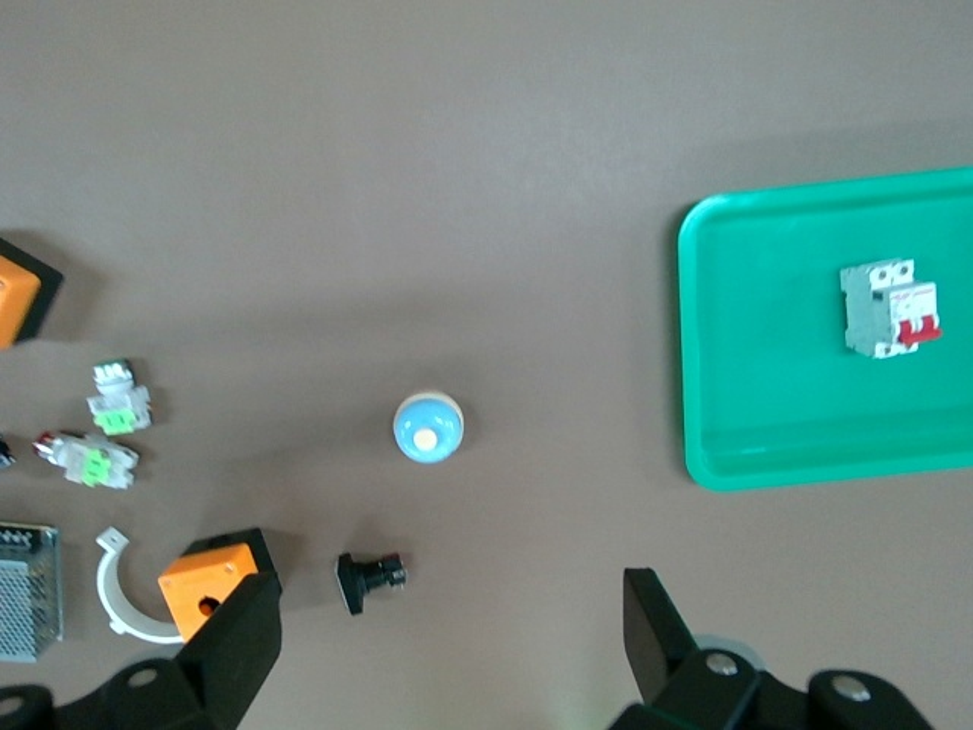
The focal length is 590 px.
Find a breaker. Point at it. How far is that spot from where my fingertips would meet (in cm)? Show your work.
Where the fingertips would meet: at (451, 581), depth ≈ 16.4 cm
Breaker: at (890, 307), depth ≈ 46.5 cm
Ahead = object depth − fingertip depth = 46.5 − 16.4 = 30.1 cm
Right of the fingertips ≈ 33.0 cm
Down from the fingertips ≈ -10.7 cm
Straight-line distance = √(ahead² + right² + down²) = √(30.1² + 33.0² + (-10.7)²) = 45.9 cm
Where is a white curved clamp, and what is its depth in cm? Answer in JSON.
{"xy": [126, 619], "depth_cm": 58.0}
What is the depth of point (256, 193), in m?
0.501
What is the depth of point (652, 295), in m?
0.524
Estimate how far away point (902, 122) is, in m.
0.490
